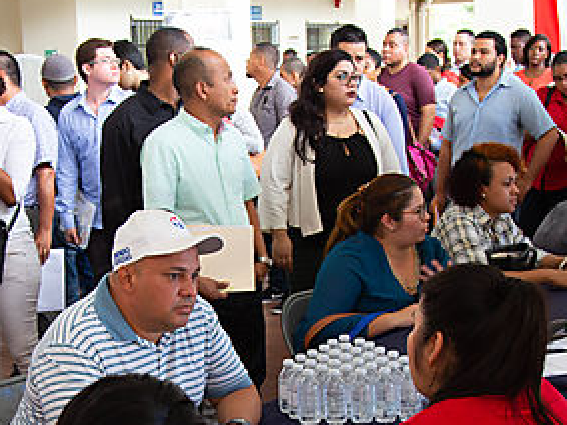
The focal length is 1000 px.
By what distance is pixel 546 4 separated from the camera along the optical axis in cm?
1313

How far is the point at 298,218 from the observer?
4.76m

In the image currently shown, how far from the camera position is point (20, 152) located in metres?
4.35

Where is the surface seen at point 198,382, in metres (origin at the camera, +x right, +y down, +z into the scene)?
(-0.22, 0.44, 2.57)

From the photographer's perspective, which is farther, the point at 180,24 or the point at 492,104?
the point at 180,24

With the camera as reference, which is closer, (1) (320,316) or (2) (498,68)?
(1) (320,316)

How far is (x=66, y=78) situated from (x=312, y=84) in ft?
6.68

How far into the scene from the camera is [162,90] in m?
4.61

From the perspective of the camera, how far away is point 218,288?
3.28m

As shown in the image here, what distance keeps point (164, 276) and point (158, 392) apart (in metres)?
1.01

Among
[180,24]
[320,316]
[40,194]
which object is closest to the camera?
[320,316]

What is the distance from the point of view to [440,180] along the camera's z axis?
20.7 ft

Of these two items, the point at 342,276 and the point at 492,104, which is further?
the point at 492,104

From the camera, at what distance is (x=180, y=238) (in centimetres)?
232

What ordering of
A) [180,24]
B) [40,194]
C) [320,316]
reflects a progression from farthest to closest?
[180,24]
[40,194]
[320,316]

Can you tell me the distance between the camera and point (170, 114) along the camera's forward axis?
4496mm

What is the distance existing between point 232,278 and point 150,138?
73 cm

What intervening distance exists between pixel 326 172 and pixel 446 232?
666mm

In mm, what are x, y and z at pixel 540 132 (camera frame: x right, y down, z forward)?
(1496, -463, 6011)

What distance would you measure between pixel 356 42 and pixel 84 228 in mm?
2119

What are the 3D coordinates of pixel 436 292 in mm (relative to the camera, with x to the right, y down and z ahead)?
(294, 156, 1958)

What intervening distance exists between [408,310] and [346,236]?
499mm

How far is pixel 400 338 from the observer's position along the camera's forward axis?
325cm
